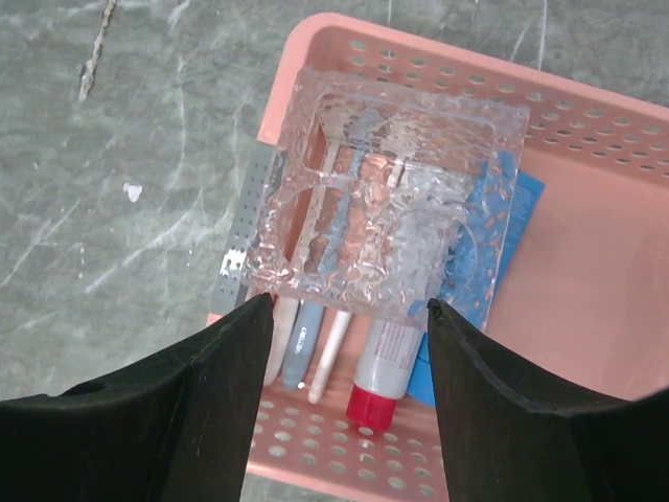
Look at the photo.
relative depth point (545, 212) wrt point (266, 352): 5.4 inches
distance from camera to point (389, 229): 7.3 inches
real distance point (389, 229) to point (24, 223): 9.6 inches
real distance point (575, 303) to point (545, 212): 2.4 inches
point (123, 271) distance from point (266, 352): 7.5 inches
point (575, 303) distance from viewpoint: 10.9 inches
